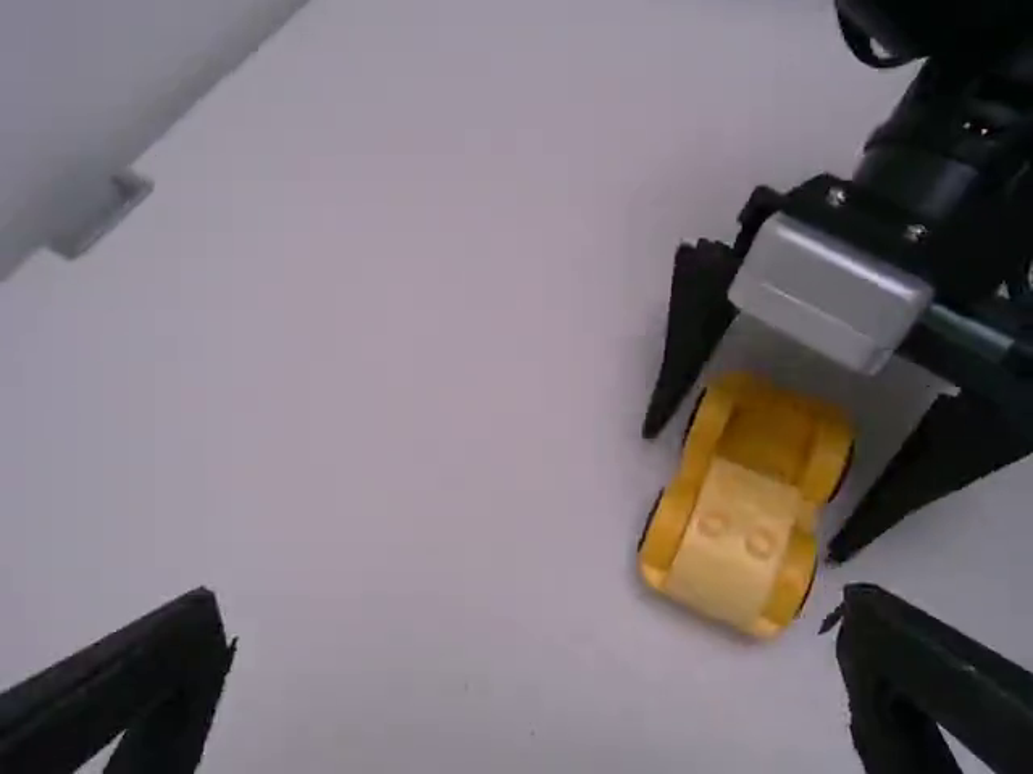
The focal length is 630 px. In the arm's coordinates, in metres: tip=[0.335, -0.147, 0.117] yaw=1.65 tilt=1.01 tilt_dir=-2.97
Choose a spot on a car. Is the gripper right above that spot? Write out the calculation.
Car: at (746, 502)
Where the gripper would land: (595, 707)
Gap right in the image ≈ 0.057 m
Gap up in the image ≈ 0.060 m
Image right, in the arm's axes = (cos(yaw), sin(yaw)) = (cos(1.65), sin(1.65)) = (-0.079, 0.997)
Image up, in the arm's axes = (-sin(yaw), cos(yaw)) = (-0.997, -0.079)
Move = gap right × image right + gap up × image up = 0.057 × (-0.079, 0.997) + 0.060 × (-0.997, -0.079) = (-0.064, 0.052) m
Goal = tip + move = (0.335, -0.147) + (-0.064, 0.052) = (0.271, -0.095) m
Length of the move = √((-0.064)² + 0.052²) = 0.082 m
Lined up (within 0.02 m)? 0.082 ≥ 0.02, so no
